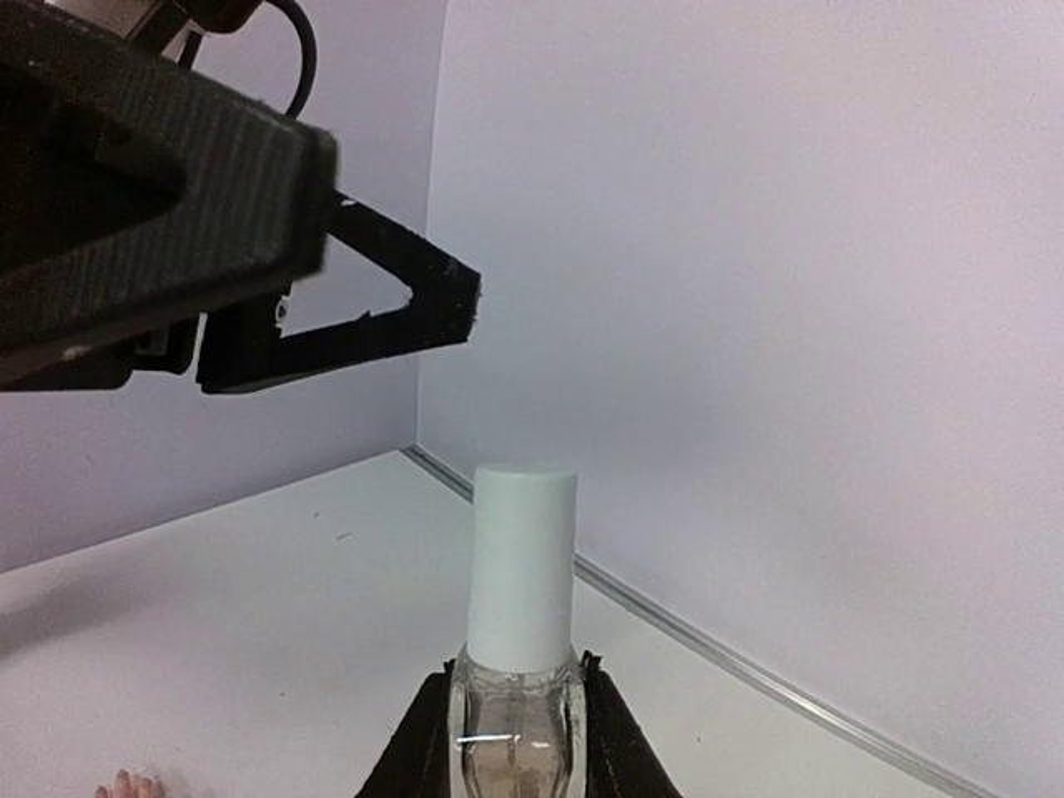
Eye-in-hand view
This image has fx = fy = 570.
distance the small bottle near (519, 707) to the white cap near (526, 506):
32 millimetres
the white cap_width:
15 millimetres
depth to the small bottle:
79 millimetres
